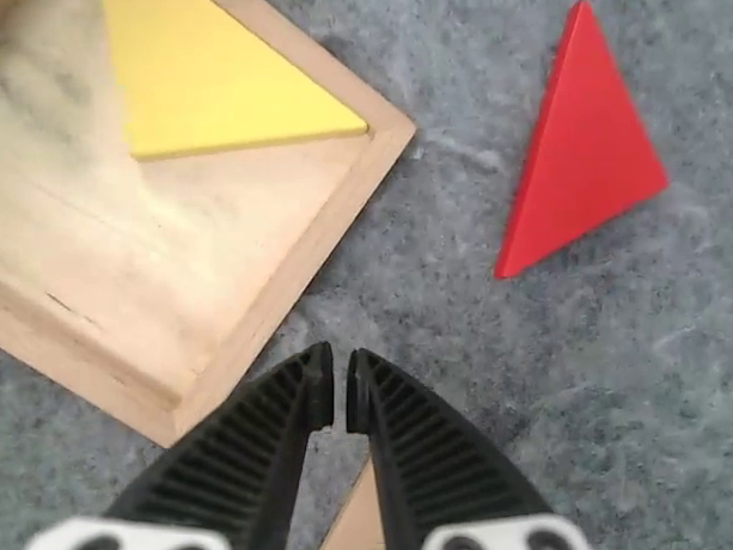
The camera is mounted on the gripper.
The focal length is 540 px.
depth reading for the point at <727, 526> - 20.0 cm.
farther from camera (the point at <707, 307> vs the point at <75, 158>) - The point at <707, 307>.
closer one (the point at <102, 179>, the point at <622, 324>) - The point at <102, 179>.
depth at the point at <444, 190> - 17.9 cm.
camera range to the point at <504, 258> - 17.9 cm.
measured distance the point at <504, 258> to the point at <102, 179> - 12.6 cm.
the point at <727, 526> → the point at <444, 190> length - 16.2 cm.
